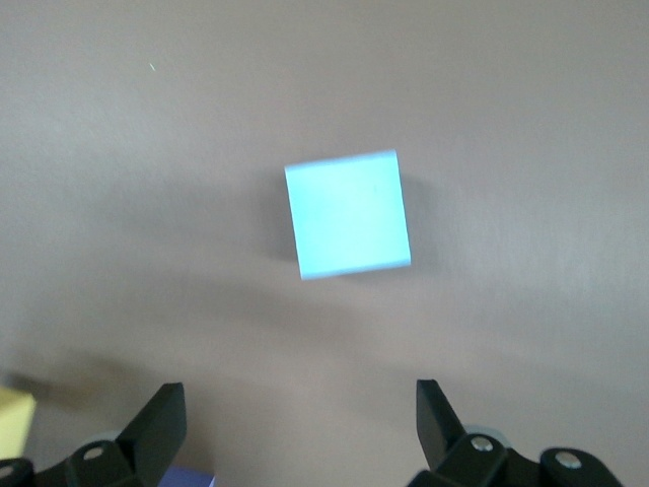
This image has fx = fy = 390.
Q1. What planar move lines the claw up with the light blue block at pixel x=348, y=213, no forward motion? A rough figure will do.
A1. 2 cm to the right, 7 cm up

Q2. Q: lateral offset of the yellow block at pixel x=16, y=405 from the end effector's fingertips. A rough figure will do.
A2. 21 cm to the left

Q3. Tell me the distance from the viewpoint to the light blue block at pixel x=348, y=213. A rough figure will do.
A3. ~21 cm

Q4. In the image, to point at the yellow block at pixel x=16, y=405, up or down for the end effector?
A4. Down

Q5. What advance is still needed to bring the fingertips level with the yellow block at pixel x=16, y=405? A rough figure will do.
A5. ~11 cm

